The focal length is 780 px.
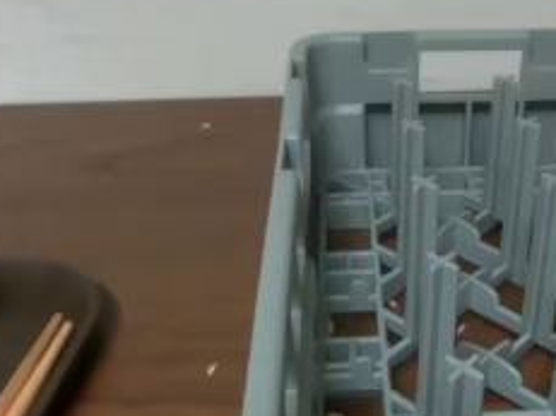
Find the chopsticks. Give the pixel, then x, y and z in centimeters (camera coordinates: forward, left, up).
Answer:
(27, 388), at (33.6, 10.1, -7.4)

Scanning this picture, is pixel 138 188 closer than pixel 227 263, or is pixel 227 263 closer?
pixel 227 263

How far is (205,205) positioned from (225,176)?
0.035m

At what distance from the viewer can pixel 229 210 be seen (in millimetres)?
472

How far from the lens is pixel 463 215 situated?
0.425 metres

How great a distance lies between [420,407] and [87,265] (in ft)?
0.688

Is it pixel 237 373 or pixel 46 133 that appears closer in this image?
pixel 237 373

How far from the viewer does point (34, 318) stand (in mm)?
388

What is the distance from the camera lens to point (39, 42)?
60.6 centimetres

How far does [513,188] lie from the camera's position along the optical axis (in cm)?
39.3

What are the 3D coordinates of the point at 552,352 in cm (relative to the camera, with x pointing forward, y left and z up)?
(33.5, -12.2, -6.4)

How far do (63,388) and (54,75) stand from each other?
33.2 cm

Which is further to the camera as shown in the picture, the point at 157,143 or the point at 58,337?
the point at 157,143

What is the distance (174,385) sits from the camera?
348 millimetres

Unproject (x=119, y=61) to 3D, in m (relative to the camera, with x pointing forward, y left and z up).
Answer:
(0.610, 0.118, 0.111)

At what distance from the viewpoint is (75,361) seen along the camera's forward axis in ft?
1.166

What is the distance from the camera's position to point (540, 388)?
31.9 cm

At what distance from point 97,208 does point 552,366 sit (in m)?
0.285
